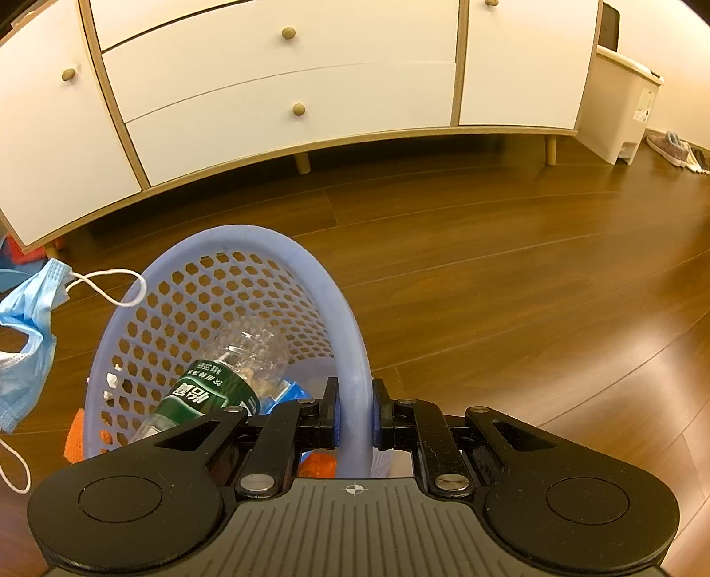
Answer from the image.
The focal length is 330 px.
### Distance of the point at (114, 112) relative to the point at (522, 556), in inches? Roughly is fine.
25 inches

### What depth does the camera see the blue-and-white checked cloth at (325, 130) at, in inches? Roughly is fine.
no blue-and-white checked cloth visible

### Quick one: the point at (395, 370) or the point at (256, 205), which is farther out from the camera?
the point at (256, 205)

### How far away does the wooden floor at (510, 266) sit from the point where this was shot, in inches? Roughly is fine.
20 inches

